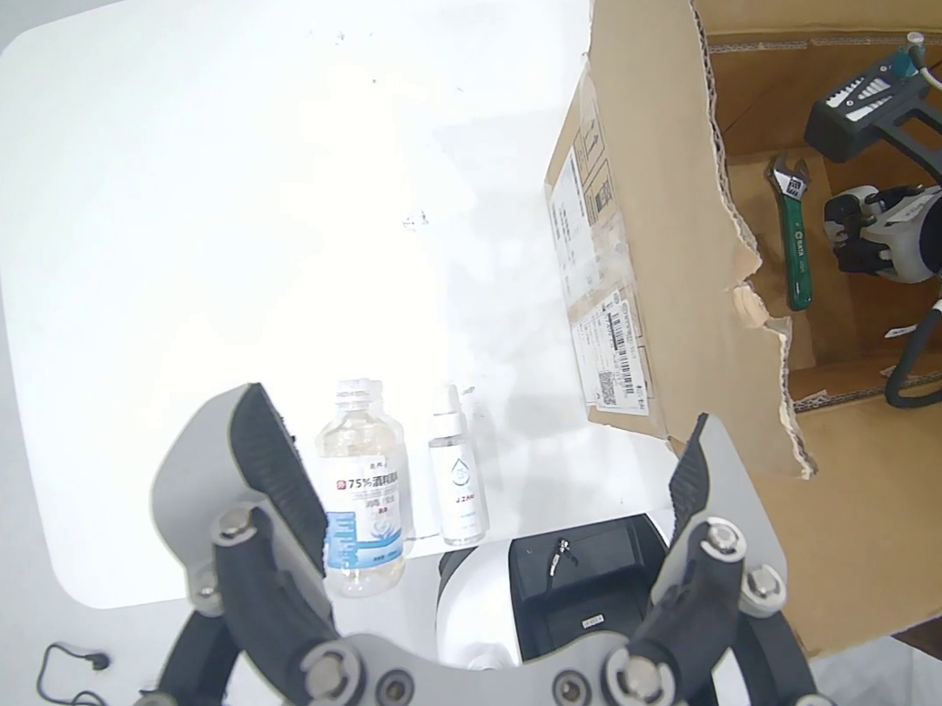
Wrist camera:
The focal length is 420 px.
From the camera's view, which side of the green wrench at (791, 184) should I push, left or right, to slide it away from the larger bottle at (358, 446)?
left
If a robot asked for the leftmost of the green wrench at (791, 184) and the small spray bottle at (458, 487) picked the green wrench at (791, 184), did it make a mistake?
yes
